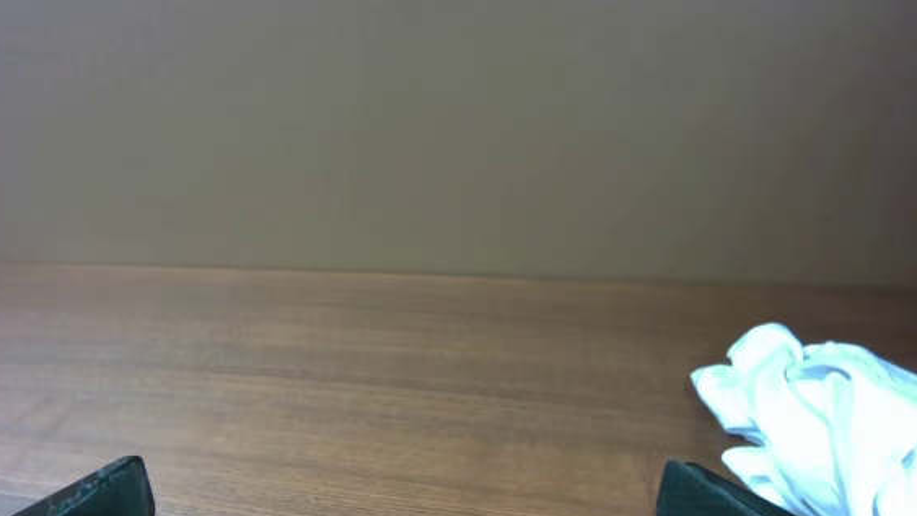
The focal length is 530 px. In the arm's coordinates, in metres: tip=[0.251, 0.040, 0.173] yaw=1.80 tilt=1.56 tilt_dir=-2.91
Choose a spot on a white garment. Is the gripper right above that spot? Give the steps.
White garment: at (836, 414)
Spot straight below the gripper: below the picture
Error right in the picture ≈ 0.216 m
Error up in the picture ≈ 0.154 m
Picture right, in the arm's axes = (cos(yaw), sin(yaw)) = (cos(1.80), sin(1.80)) = (-0.227, 0.974)
Picture up, in the arm's axes = (-sin(yaw), cos(yaw)) = (-0.974, -0.227)
Move = error right × picture right + error up × picture up = 0.216 × (-0.227, 0.974) + 0.154 × (-0.974, -0.227) = (-0.199, 0.175) m
Goal = tip + move = (0.251, 0.040) + (-0.199, 0.175) = (0.052, 0.215) m
Length of the move = √((-0.199)² + 0.175²) = 0.265 m
Lined up (within 0.02 m)? 0.265 ≥ 0.02, so no
